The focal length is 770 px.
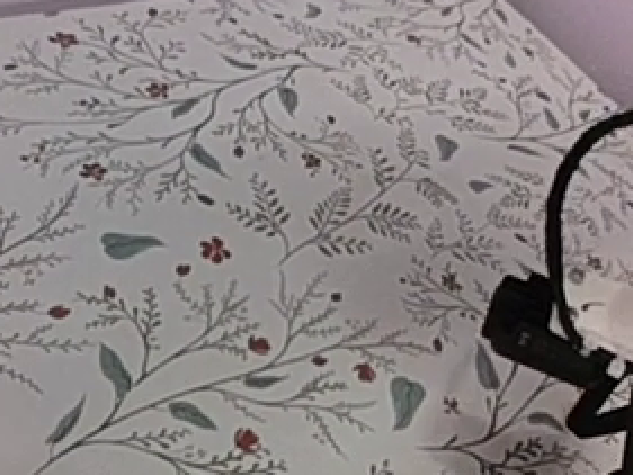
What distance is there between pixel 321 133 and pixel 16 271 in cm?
22.9

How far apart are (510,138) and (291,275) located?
0.874 ft

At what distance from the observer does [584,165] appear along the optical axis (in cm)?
60.8

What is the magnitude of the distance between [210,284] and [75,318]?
0.240 ft

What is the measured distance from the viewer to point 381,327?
40.6 centimetres

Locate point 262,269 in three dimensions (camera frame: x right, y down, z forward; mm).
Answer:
(-28, 17, 404)

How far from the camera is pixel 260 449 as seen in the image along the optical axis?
0.331m

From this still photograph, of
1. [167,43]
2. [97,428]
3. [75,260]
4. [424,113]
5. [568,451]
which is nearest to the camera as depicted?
[97,428]

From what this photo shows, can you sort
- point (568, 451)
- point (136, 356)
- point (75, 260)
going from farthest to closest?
point (568, 451) > point (75, 260) > point (136, 356)

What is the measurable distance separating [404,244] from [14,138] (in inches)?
9.21

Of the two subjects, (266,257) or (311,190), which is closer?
(266,257)

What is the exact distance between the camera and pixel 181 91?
0.481 metres

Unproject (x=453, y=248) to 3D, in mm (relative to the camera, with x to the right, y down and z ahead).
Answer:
(85, 6, 471)

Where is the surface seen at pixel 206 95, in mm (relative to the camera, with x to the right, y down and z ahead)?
(-70, -92, 486)

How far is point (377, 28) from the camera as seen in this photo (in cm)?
63.3

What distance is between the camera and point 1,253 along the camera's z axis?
1.147ft

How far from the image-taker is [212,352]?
0.356 meters

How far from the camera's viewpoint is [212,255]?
397 millimetres

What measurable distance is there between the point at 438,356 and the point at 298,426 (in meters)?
0.099

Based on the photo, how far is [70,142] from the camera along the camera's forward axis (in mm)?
416

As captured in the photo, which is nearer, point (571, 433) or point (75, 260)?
point (75, 260)

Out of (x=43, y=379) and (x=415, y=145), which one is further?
(x=415, y=145)

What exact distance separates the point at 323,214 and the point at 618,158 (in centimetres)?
33.1
